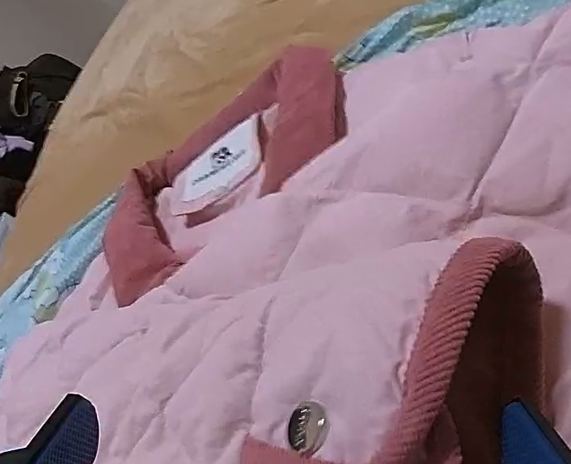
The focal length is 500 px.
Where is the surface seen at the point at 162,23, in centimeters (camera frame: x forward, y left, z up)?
(92.0, 24.9, 42.1)

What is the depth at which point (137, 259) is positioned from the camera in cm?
35.7

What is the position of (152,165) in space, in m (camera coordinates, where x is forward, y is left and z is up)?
(0.433, 0.119, 0.060)

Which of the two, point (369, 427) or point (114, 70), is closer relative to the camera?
point (369, 427)

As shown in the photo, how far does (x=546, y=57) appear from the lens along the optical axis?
0.572 feet

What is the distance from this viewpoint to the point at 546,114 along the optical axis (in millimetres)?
164

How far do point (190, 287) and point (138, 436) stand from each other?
85 mm

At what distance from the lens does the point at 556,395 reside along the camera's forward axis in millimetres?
119

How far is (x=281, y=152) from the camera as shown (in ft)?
0.963

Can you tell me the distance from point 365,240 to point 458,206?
0.040 meters

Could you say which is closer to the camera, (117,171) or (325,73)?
(325,73)

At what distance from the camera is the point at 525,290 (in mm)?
113

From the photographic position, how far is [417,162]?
19.4cm

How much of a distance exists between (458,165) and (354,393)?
0.340 ft

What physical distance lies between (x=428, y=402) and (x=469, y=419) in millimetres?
18

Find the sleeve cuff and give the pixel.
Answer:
(464, 381)

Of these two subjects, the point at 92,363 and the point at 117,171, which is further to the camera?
the point at 117,171

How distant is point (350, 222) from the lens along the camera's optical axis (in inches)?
8.02
